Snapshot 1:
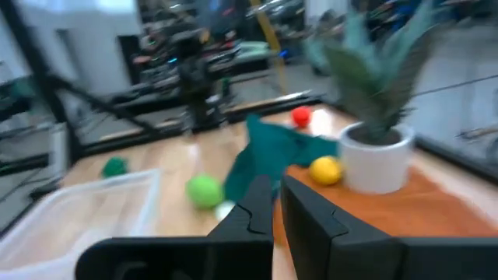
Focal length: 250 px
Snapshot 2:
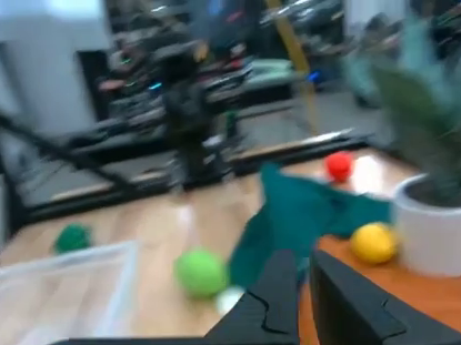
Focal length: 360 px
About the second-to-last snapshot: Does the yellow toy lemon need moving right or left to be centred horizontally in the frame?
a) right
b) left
b) left
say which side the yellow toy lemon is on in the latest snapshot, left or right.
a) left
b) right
b) right
